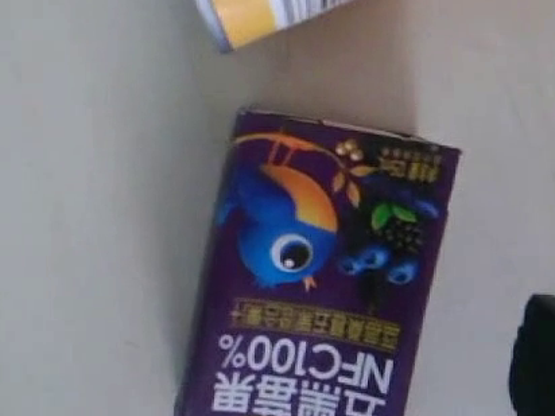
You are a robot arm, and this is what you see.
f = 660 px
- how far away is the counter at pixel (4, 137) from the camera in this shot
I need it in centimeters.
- 17.0 centimeters
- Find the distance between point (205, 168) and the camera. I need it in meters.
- 0.173 meters
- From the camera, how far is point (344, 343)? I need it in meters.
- 0.147 meters
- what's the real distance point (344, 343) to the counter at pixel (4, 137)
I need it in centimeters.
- 10.0 centimeters
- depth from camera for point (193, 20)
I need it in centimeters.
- 16.7 centimeters
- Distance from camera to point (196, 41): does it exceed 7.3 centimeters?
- yes
